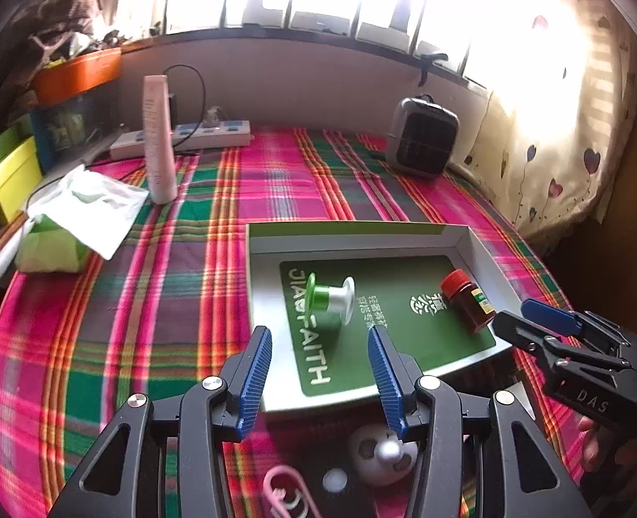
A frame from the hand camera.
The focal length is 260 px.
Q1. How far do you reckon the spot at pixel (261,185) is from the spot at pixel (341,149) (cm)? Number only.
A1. 21

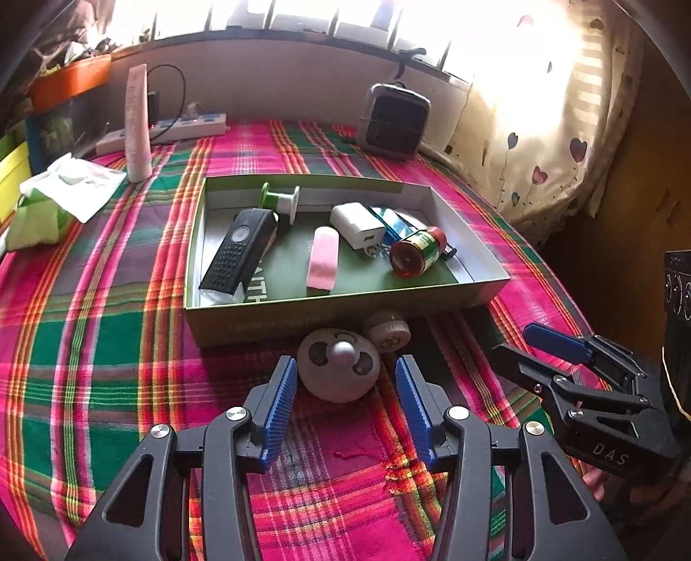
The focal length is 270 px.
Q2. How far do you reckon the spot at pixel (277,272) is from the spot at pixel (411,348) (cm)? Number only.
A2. 11

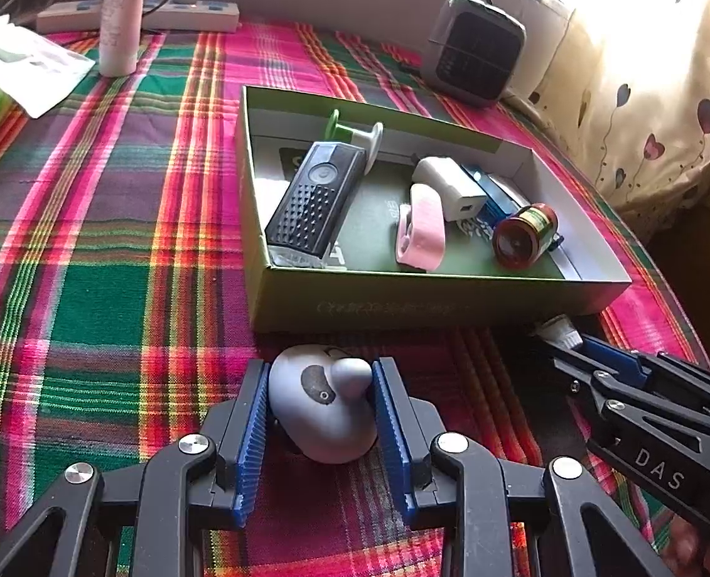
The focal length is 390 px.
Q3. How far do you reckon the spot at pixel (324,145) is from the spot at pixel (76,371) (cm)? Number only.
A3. 14

